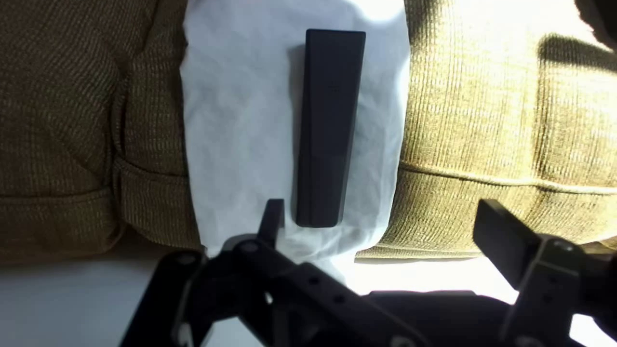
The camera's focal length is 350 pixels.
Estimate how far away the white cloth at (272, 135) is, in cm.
29.7
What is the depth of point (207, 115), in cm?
28.8
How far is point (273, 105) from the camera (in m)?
0.29
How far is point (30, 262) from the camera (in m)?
0.36
